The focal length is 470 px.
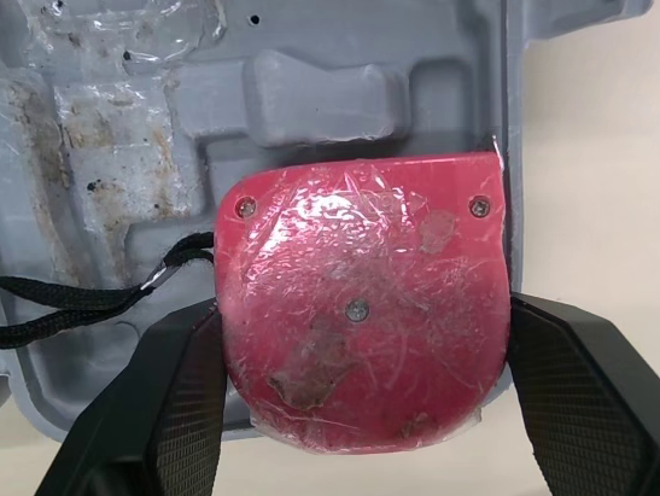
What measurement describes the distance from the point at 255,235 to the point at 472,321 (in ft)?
0.147

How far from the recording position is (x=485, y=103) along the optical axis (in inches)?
4.08

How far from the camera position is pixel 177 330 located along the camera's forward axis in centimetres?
8.1

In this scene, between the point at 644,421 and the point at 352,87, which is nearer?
the point at 644,421

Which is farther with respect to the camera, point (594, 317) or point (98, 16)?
point (98, 16)

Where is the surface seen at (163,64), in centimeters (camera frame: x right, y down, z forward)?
(-3.8, -4.1, 10.8)

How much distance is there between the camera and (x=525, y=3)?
0.092 meters

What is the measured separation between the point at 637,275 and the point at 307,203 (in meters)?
0.097

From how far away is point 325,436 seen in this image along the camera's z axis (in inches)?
3.54

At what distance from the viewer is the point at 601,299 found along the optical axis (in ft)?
0.427

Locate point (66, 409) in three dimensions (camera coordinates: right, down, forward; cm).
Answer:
(-6.5, 4.0, 11.4)

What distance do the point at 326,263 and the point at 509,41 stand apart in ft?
0.186

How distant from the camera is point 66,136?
0.109 meters

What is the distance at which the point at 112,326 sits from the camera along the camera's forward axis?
0.118 metres

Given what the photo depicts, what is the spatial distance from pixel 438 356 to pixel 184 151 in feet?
0.238

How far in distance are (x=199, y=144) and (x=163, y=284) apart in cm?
3.5

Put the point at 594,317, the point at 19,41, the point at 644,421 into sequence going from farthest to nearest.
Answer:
the point at 19,41
the point at 594,317
the point at 644,421

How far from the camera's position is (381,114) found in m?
0.103

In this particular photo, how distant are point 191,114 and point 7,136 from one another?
4.2 centimetres

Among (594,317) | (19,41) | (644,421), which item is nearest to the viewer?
(644,421)

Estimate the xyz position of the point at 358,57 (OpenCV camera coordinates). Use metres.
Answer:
(0.006, -0.042, 0.105)

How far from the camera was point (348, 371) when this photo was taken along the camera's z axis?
0.090m
